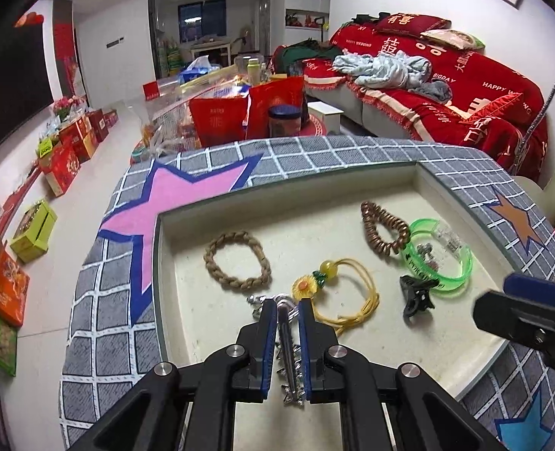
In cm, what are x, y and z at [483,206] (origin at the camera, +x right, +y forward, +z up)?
(30.2, 24.7, 3.7)

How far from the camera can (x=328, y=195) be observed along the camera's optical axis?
0.221 meters

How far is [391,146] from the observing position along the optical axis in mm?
339

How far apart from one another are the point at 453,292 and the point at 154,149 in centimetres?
72.5

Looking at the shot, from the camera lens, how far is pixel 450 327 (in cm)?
13.4

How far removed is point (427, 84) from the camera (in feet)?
3.641

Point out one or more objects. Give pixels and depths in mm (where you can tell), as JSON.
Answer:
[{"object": "silver spiky hair clip", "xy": [289, 351], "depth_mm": 126}, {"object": "red sofa", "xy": [458, 91], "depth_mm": 1024}, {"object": "green bangle", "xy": [439, 259]}, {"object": "floor", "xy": [76, 232]}, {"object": "shallow cream tray", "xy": [324, 213], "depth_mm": 220}, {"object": "flower", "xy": [339, 293], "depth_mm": 161}]

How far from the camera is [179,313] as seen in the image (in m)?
0.151

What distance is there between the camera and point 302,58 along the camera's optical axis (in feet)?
6.735

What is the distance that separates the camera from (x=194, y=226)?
0.625ft

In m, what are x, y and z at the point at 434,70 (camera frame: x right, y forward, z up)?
(1.107, 1.143, 1.167)

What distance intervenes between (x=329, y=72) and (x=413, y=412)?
2027 millimetres

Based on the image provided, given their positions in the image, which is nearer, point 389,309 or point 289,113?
point 389,309

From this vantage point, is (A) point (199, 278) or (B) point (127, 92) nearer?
(A) point (199, 278)

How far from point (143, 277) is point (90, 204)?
1.497m

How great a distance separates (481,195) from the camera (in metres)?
0.266

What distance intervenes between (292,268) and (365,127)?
152.9 cm

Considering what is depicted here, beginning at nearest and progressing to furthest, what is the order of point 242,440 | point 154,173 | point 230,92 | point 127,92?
point 242,440 → point 154,173 → point 230,92 → point 127,92
